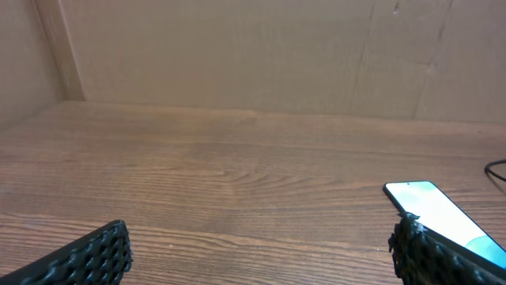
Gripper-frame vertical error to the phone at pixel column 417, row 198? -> Down: 14.6 cm
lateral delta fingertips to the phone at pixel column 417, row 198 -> Right: 22.0 cm
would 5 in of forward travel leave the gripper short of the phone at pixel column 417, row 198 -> Yes
